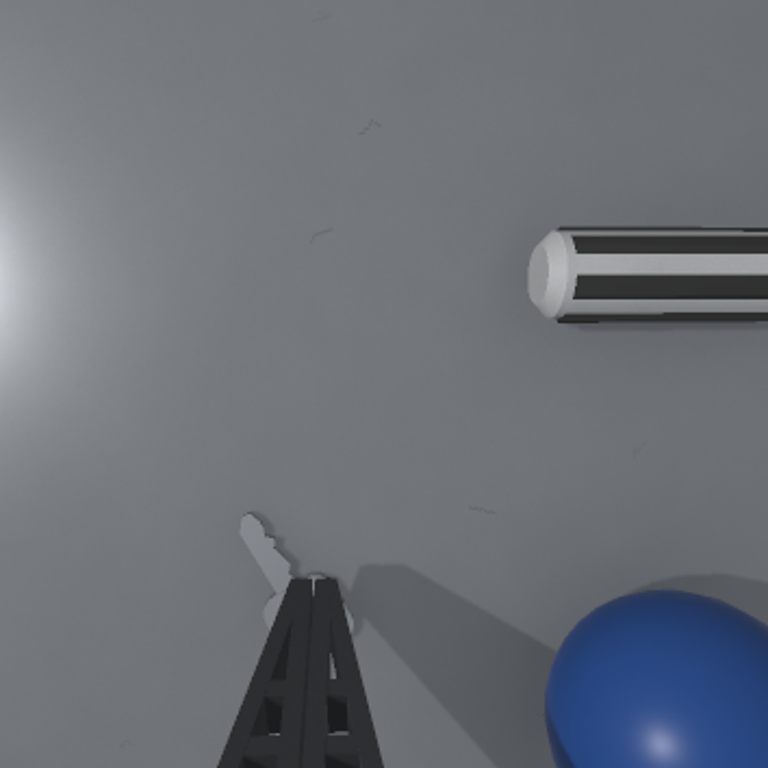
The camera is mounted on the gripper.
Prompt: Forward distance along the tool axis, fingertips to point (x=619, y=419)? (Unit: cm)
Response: Roughly 3.5 cm.

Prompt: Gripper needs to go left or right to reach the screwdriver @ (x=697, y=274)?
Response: Right, I think.

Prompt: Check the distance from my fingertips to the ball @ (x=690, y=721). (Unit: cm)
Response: It measures 7.6 cm.

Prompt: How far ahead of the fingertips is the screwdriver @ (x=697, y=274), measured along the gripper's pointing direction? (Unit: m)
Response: About 0.031 m, forward only.

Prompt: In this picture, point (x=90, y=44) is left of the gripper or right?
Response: Left, no doubt.

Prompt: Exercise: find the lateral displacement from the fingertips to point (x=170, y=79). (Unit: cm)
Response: 3.2 cm to the left to line up with point (x=170, y=79).

